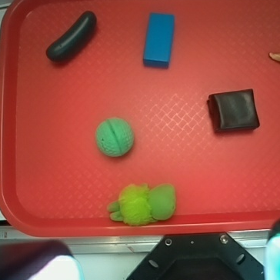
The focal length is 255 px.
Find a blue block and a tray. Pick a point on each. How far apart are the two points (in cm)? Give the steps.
Blue block: pixel (159, 40), depth ≈ 28.1 cm
Tray: pixel (175, 186), depth ≈ 28.6 cm
Gap in the image plane ≈ 16.5 cm
Depth gap = 28.6 - 28.1 = 0.5 cm
Distance = √(gap in the image plane² + depth gap²) = √(16.5² + 0.5²) = 16.5 cm
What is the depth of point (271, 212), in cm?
28.6
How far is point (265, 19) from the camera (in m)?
0.30
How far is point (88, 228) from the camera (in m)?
0.27
